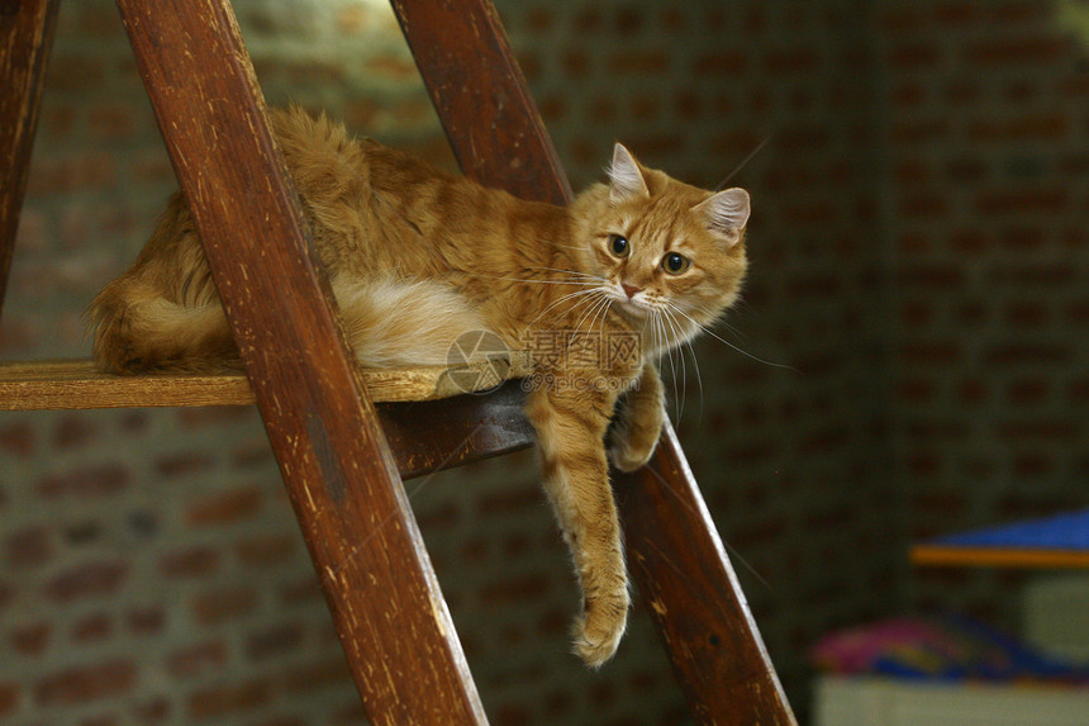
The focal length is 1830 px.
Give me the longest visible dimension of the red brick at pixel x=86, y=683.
Approximately 0.20 m
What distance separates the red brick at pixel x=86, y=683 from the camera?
Approximately 3.53 m
